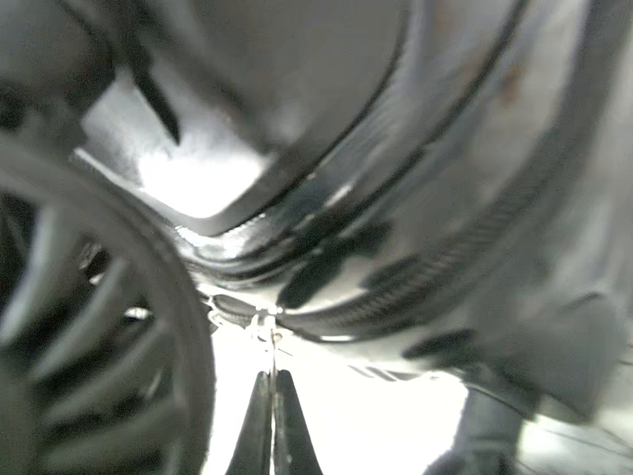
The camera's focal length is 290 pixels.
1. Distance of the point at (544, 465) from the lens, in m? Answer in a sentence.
The camera sees the point at (544, 465) at a depth of 0.129 m.
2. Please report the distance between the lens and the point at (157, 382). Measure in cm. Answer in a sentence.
The z-distance from the camera to the point at (157, 382) is 5.9 cm.
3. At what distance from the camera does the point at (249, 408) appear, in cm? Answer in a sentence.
Along the camera's viewing axis, the point at (249, 408) is 7.7 cm out.
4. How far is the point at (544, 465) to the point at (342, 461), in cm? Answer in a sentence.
Measured in 3D, the distance from the point at (544, 465) to the point at (342, 461) is 9.5 cm.
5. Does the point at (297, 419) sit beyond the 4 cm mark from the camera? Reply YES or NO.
YES
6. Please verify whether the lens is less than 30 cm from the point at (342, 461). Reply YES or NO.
YES
